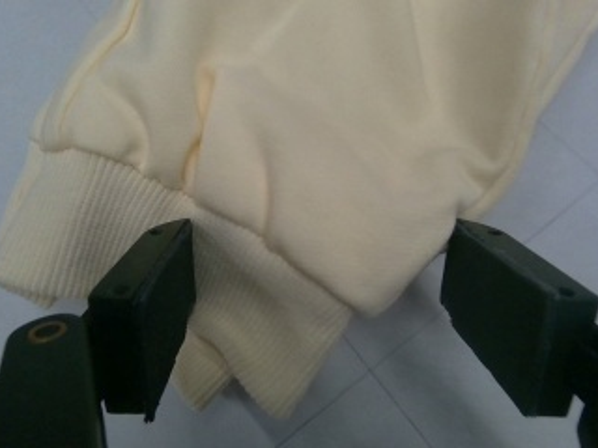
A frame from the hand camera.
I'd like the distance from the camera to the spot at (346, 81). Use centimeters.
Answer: 9.7 cm.
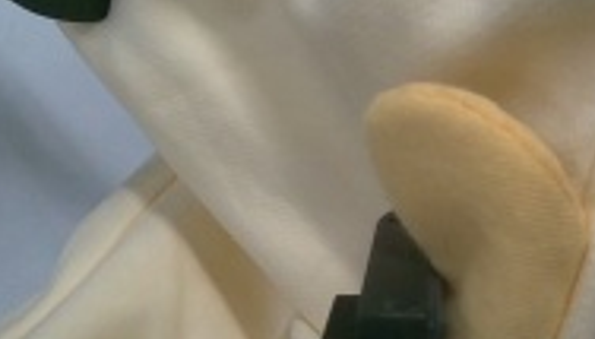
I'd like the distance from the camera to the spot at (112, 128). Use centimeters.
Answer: 25.2 cm.
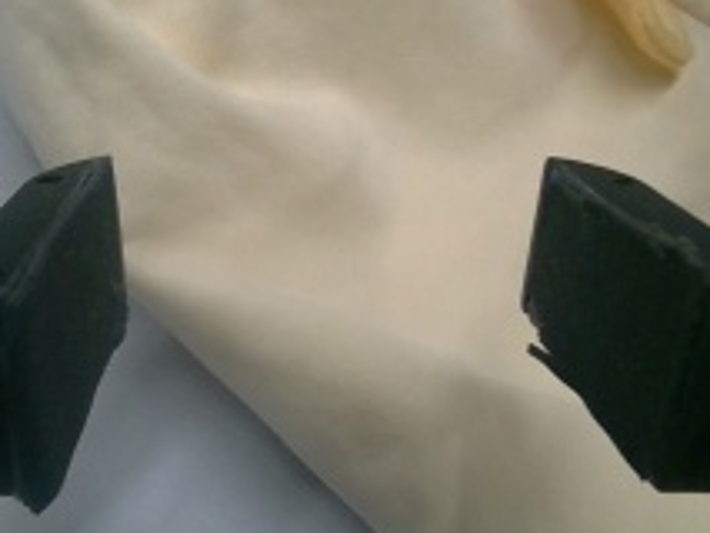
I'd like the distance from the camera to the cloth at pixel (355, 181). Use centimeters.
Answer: 13.3 cm.
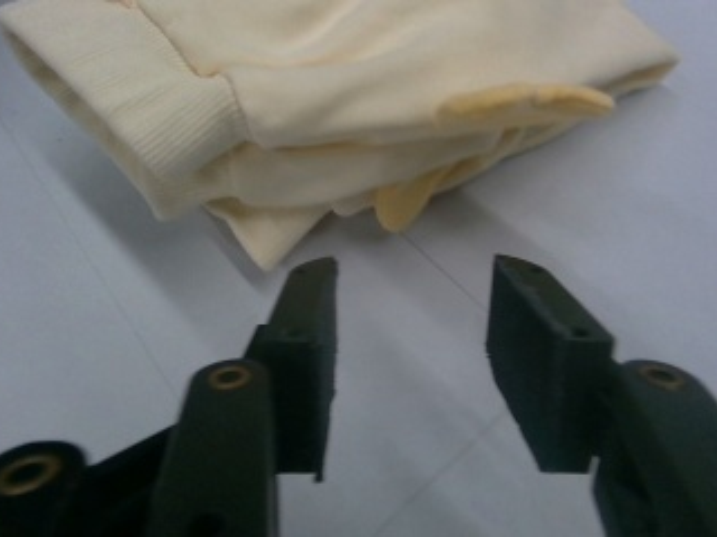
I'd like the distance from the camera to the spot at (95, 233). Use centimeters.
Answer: 19.0 cm.
